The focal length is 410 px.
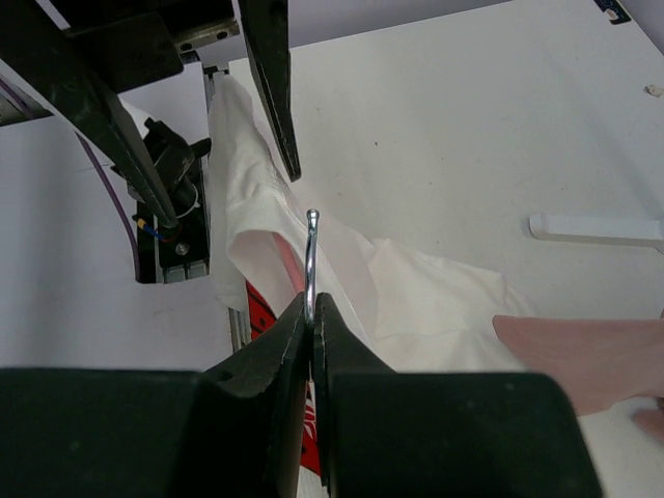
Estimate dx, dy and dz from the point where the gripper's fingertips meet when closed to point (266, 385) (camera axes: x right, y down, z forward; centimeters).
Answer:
(-0.5, 0.5, -8.3)

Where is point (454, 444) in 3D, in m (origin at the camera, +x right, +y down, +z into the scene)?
(0.009, 0.014, 0.031)

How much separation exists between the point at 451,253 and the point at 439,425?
52.8 cm

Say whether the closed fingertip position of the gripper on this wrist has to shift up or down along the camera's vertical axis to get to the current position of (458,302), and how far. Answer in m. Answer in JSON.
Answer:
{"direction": "down", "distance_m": 0.043}

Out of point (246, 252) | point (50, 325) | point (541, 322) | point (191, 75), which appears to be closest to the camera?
point (246, 252)

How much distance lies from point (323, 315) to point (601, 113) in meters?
0.687

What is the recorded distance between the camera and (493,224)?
0.550m

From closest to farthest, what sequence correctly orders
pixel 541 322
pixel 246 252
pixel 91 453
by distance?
pixel 91 453, pixel 246 252, pixel 541 322

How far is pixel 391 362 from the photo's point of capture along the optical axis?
19.10 inches

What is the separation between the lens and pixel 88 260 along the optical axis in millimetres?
578

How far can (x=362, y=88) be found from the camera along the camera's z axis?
67.2 cm

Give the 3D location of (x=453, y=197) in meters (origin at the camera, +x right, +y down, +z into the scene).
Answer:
(0.171, -0.081, 0.572)

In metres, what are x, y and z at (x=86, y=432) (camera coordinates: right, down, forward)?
(-0.019, 0.014, 0.031)

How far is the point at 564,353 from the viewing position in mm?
362

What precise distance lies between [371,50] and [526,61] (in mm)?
259

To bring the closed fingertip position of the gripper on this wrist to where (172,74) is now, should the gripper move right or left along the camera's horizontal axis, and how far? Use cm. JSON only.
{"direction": "left", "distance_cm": 8.0}

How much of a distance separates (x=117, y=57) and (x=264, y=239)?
11.1cm

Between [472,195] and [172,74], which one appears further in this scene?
[472,195]

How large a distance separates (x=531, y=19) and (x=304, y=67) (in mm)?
412

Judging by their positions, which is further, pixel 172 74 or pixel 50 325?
pixel 50 325

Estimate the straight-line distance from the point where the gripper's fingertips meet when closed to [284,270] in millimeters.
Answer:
56

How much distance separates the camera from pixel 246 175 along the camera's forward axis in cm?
21.3

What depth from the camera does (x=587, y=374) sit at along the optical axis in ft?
1.210

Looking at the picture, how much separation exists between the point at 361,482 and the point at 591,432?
20.58 inches

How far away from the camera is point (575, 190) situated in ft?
1.843

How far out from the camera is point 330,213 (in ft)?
1.892

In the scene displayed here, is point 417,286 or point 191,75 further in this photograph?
point 191,75
